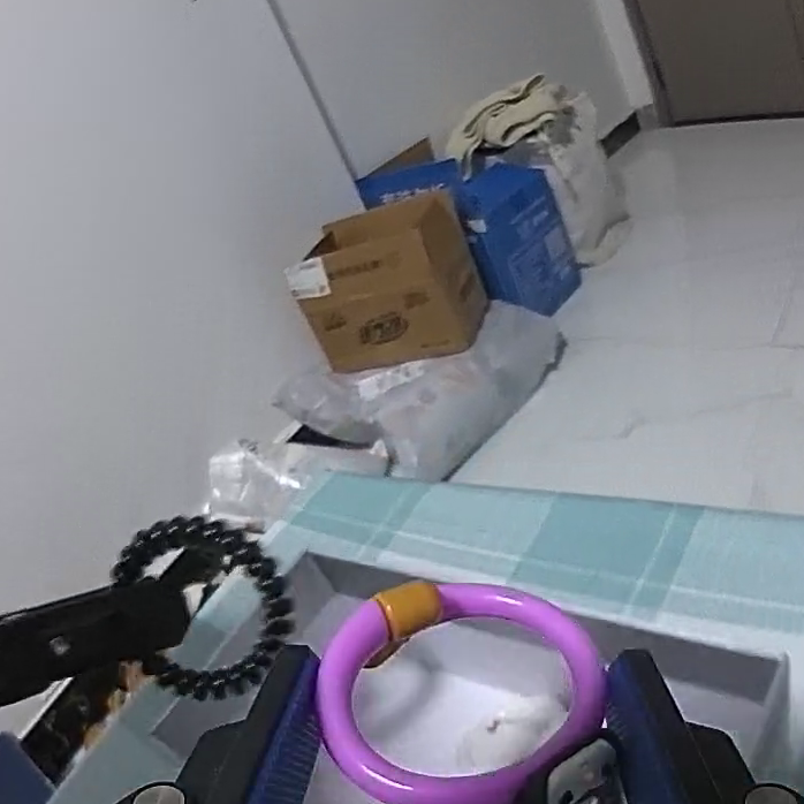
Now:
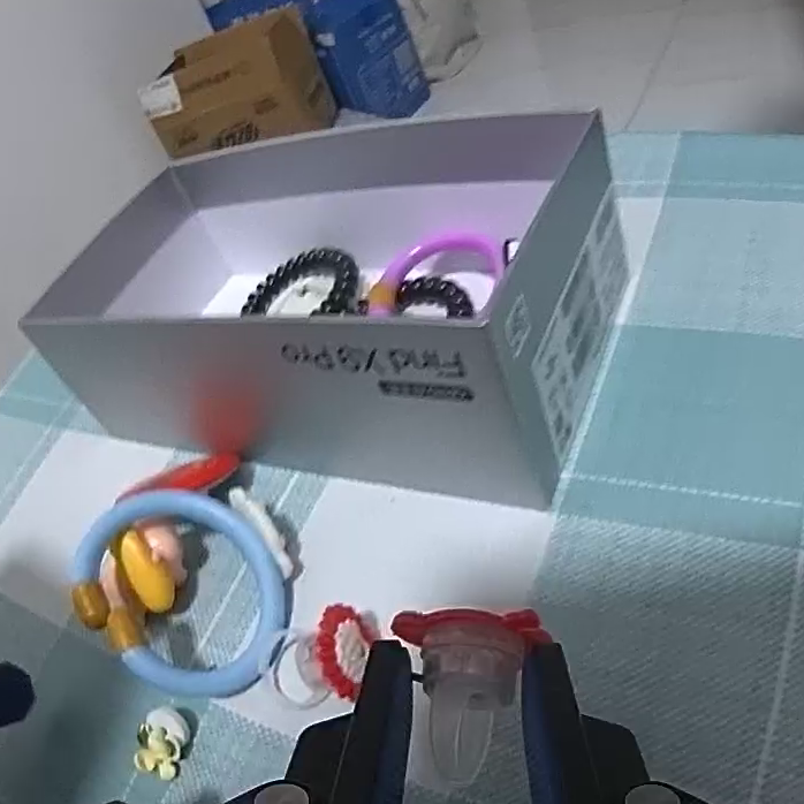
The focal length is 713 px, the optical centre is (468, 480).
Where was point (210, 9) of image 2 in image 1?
[359, 180]
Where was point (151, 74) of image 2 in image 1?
[298, 253]
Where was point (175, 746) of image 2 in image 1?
out of view
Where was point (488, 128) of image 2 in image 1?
[663, 637]
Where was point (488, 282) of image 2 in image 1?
hidden
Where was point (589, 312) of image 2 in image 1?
out of view
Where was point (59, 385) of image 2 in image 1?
hidden
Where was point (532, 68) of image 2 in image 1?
[682, 257]
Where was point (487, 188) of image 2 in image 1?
hidden
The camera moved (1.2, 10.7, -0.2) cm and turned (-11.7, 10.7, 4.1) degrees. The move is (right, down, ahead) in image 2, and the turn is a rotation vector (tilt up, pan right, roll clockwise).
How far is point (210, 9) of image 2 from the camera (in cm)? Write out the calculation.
Match in image 1: (359, 180)
Lens distortion: too large to triangulate
Estimated depth ~ 108.8 cm
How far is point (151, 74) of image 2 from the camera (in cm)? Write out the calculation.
Match in image 1: (298, 253)
Lens distortion: too large to triangulate
Estimated depth ~ 101.9 cm
